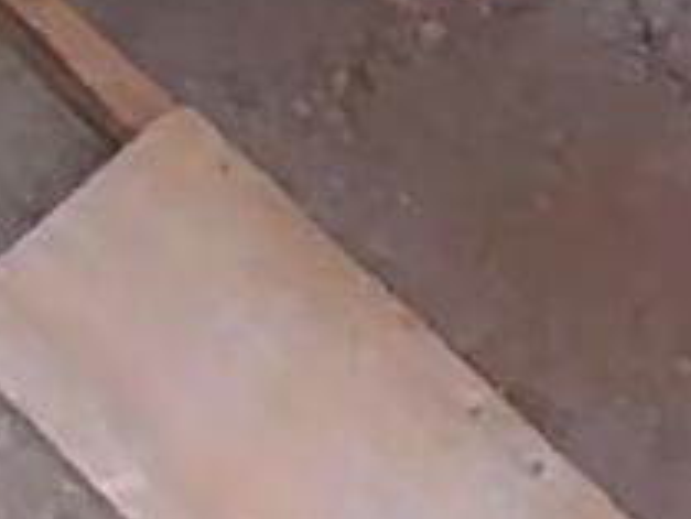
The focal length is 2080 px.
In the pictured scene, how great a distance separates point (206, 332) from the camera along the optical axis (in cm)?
105.8

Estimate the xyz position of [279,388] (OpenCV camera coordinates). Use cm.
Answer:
(-3.2, 6.4, 105.1)

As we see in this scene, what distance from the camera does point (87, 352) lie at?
105.4 centimetres

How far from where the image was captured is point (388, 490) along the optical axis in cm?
103.4

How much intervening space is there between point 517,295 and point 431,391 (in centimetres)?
11.5

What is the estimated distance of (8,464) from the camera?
112.0 centimetres

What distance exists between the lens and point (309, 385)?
41.50 inches

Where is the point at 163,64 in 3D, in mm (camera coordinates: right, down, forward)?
(-100, -108, 1170)

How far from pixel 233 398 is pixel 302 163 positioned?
0.567 feet

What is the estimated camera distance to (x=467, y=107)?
1189mm

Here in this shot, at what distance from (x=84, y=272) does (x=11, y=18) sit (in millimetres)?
169

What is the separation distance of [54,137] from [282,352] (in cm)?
18.7

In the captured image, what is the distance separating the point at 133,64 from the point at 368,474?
0.863 ft

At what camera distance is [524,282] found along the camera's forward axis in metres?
1.154

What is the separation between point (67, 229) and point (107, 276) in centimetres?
3.3

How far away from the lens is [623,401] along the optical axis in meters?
1.127

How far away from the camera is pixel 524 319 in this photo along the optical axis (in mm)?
1144

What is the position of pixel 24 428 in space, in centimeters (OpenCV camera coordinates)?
(-16.6, 8.8, 112.6)
